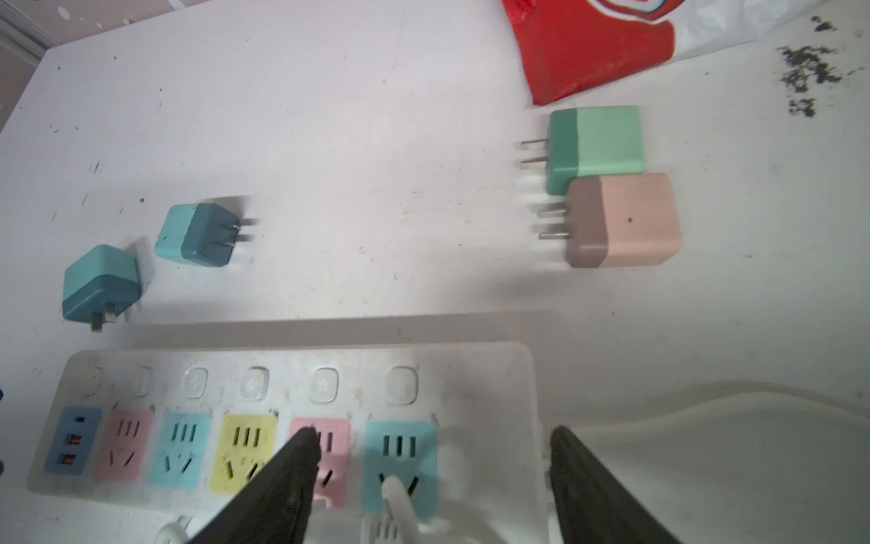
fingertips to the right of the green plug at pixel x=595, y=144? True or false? false
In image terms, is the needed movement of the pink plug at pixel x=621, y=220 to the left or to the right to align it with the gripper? left
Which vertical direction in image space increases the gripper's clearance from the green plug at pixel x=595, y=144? down
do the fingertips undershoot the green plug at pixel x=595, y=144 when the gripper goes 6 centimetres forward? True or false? true
